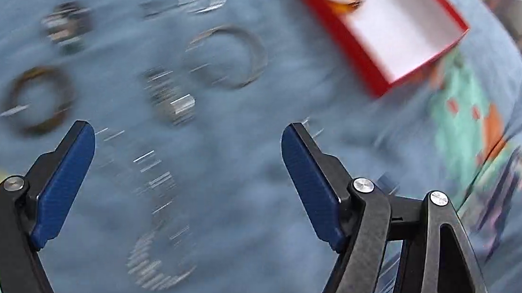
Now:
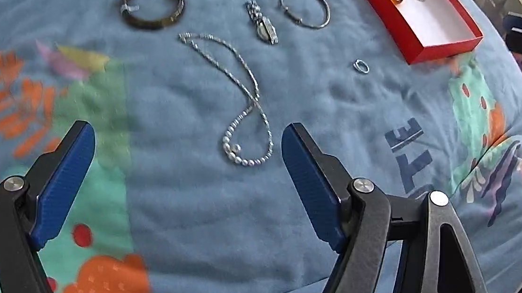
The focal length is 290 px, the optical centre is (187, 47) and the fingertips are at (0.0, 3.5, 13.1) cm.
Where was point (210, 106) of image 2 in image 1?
[107, 227]
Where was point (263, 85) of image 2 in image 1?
[170, 190]
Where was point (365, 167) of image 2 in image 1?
[313, 264]
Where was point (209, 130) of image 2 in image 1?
[110, 254]
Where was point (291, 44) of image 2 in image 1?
[206, 122]
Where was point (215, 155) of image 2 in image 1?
[121, 282]
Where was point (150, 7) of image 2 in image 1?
[35, 103]
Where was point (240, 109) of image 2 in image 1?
[143, 226]
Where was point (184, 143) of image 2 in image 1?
[85, 272]
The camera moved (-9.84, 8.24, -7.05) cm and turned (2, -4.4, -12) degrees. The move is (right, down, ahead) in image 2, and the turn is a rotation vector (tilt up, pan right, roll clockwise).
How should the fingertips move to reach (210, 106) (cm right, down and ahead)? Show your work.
In image 1: (107, 227)
Lens distortion: too large to triangulate
Estimated depth ≈ 27.1 cm
Right of the camera = (x - centre x) × depth / focal length = (210 - 187) × 27.1 / 290 = 2.1 cm
Down from the camera = (y - centre y) × depth / focal length = (106 - 47) × 27.1 / 290 = 5.5 cm
Offset = (right, down, depth) - fingertips = (2.1, 5.5, 27.1) - (0.0, 3.5, 13.1) = (2.1, 2.0, 14.0) cm
Between the fingers? no
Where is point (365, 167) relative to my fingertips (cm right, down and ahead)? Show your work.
In image 1: (313, 264)
Lens distortion: too large to triangulate
Estimated depth ≈ 22.9 cm
Right of the camera ≈ 17.7 cm
Down from the camera ≈ 11.9 cm
Offset = (right, down, depth) - fingertips = (17.7, 11.9, 22.9) - (0.0, 3.5, 13.1) = (17.7, 8.4, 9.8) cm
Between the fingers? no
